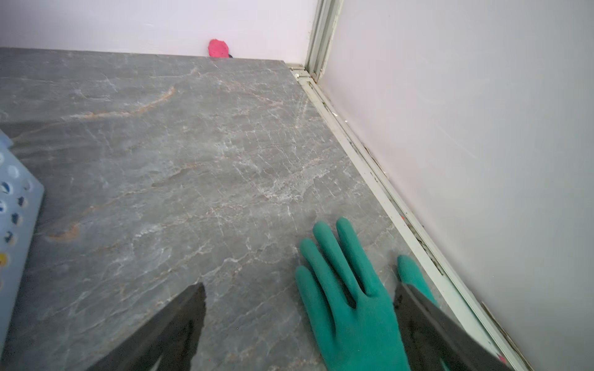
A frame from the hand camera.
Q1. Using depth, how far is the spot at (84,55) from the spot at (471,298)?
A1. approx. 59.1cm

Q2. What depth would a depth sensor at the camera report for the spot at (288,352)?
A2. approx. 15.8cm

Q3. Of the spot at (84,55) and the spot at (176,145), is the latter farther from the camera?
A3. no

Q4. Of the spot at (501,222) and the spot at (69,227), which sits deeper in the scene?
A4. the spot at (501,222)

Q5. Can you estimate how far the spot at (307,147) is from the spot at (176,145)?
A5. approx. 16.9cm

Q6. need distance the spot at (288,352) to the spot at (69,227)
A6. approx. 20.2cm

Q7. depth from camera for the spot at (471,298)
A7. approx. 22.5cm

